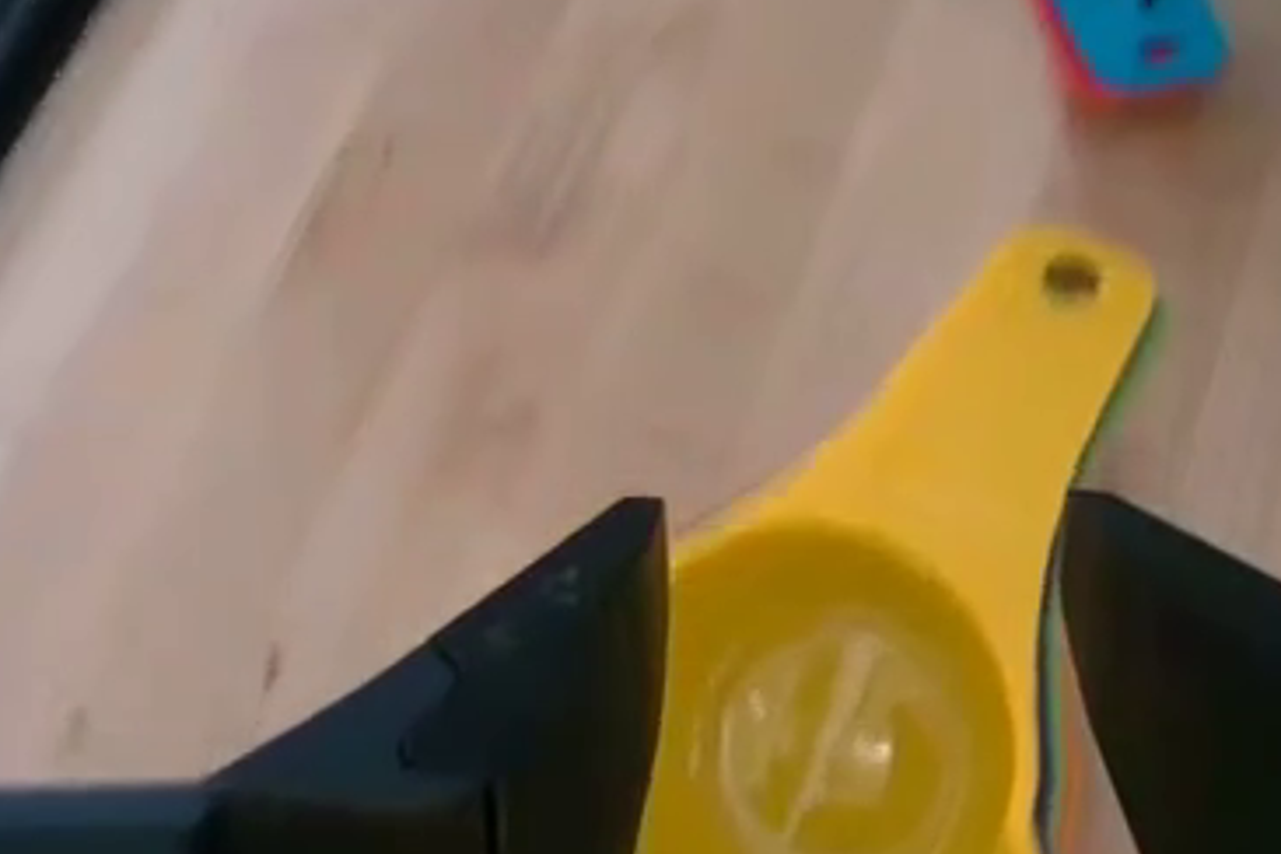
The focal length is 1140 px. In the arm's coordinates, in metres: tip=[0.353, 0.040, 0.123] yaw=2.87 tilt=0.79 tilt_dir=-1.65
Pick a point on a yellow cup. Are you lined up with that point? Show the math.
Yellow cup: pixel (841, 852)
Going straight down, the gripper lands at: (930, 674)
Gap right in the image: about -0.017 m
Gap up in the image: about -0.025 m
Image right, in the arm's axes = (cos(yaw), sin(yaw)) = (cos(2.87), sin(2.87)) = (-0.963, 0.268)
Image up, in the arm's axes = (-sin(yaw), cos(yaw)) = (-0.268, -0.963)
Move = gap right * image right + gap up * image up = -0.017 * (-0.963, 0.268) + (-0.025) * (-0.268, -0.963) = (0.023, 0.020) m
Goal = tip + move = (0.353, 0.040) + (0.023, 0.020) = (0.376, 0.060) m
Length of the move = sqrt(0.023^2 + 0.020^2) = 0.030 m
Lined up (within 0.02 m)? 0.030 >= 0.02, so no
